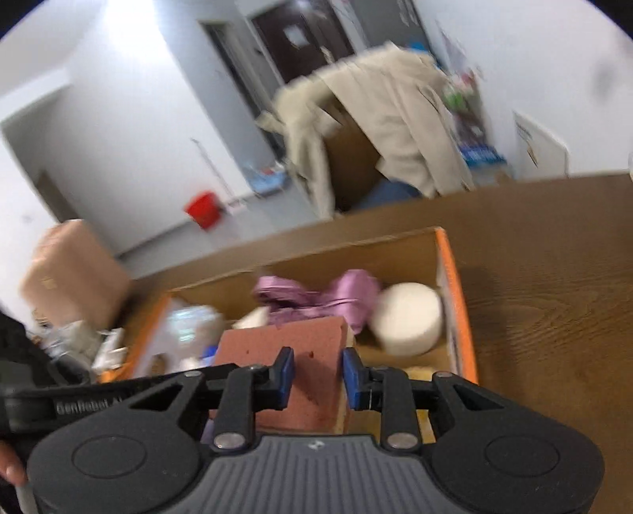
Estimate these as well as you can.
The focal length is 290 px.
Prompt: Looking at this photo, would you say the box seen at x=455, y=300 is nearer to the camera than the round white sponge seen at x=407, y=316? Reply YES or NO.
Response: YES.

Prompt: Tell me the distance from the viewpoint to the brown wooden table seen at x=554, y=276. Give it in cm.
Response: 21.2 cm.

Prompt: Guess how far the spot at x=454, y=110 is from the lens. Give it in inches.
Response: 50.6 in.

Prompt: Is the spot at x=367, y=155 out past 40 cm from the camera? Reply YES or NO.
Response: YES.

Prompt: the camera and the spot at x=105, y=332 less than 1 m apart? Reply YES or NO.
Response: YES.

